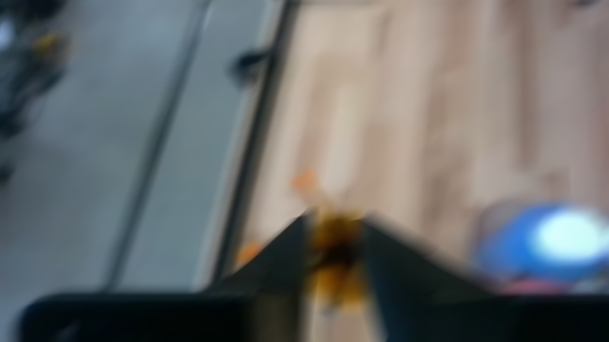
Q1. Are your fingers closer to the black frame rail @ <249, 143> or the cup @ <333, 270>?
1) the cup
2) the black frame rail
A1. 1

